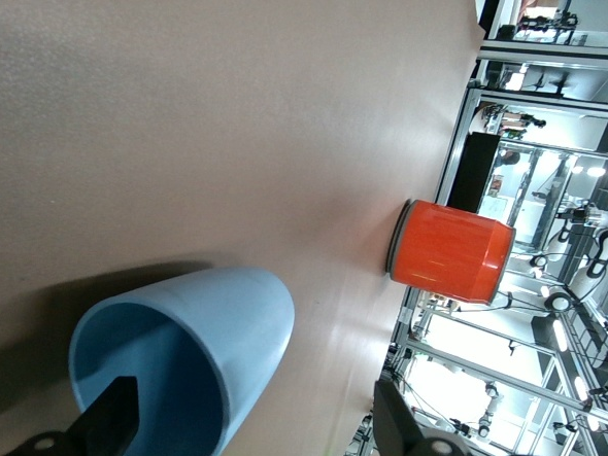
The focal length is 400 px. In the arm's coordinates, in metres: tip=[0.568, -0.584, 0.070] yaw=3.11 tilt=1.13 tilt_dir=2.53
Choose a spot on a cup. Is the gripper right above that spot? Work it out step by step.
Cup: at (242, 328)
Going straight down, the gripper lands at: (248, 398)
Offset right in the picture: about 0.015 m
Offset up in the picture: about 0.021 m
Picture right, in the arm's axes = (cos(yaw), sin(yaw)) = (cos(3.11), sin(3.11)) = (-1.000, 0.032)
Picture up, in the arm's axes = (-sin(yaw), cos(yaw)) = (-0.032, -1.000)
Move = offset right * picture right + offset up * picture up = 0.015 * (-1.000, 0.032) + 0.021 * (-0.032, -1.000) = (-0.016, -0.021) m
New position = tip + move = (0.568, -0.584) + (-0.016, -0.021) = (0.552, -0.605) m
Length of the move = sqrt((-0.016)^2 + (-0.021)^2) = 0.026 m
Lined up (within 0.02 m)? 0.026 >= 0.02, so no
